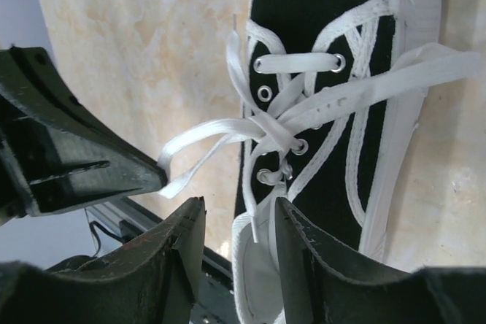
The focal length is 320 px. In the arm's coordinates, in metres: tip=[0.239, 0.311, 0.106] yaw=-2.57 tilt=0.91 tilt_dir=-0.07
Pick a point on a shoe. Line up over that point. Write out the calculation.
Shoe: at (345, 56)
Spot straight below the gripper: (274, 185)
Offset right in the picture ≈ 0.021 m
Offset up in the picture ≈ 0.065 m
Picture right, in the arm's axes = (cos(yaw), sin(yaw)) = (cos(-2.57), sin(-2.57)) = (-0.841, -0.541)
Picture up, in the arm's axes = (-sin(yaw), cos(yaw)) = (0.541, -0.841)
Move = offset right × picture right + offset up × picture up = 0.021 × (-0.841, -0.541) + 0.065 × (0.541, -0.841) = (0.018, -0.066) m
Target = tip + move = (0.239, 0.311) + (0.018, -0.066) = (0.257, 0.245) m
Distance to move = √(0.018² + (-0.066)²) = 0.068 m
Lined up already (within 0.02 m)? 0.068 ≥ 0.02, so no
